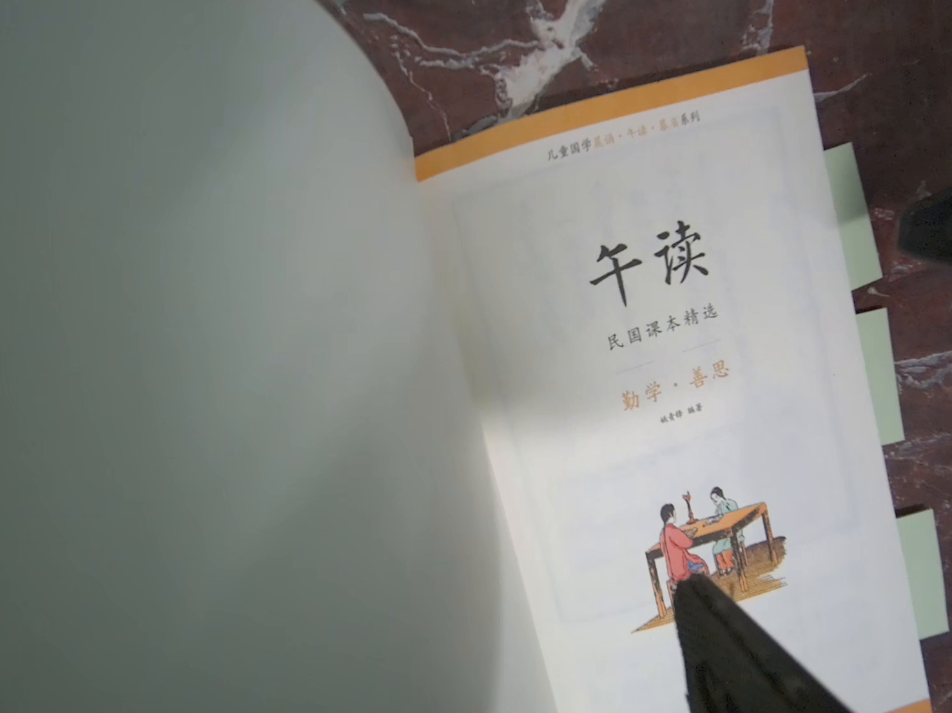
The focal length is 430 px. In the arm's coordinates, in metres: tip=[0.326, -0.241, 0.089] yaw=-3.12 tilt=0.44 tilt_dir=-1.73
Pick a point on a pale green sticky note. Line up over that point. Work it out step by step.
Pale green sticky note: pixel (864, 269)
Spot straight below the gripper: (475, 476)
Error right in the image ≈ 0.156 m
Error up in the image ≈ 0.076 m
Image right, in the arm's axes = (cos(yaw), sin(yaw)) = (cos(-3.12), sin(-3.12)) = (-1.000, -0.022)
Image up, in the arm's axes = (-sin(yaw), cos(yaw)) = (0.022, -1.000)
Move = error right × image right + error up × image up = 0.156 × (-1.000, -0.022) + 0.076 × (0.022, -1.000) = (-0.154, -0.079) m
New position = tip + move = (0.326, -0.241) + (-0.154, -0.079) = (0.172, -0.320) m
Length of the move = √((-0.154)² + (-0.079)²) = 0.173 m
Already lined up (within 0.02 m)? 0.173 ≥ 0.02, so no
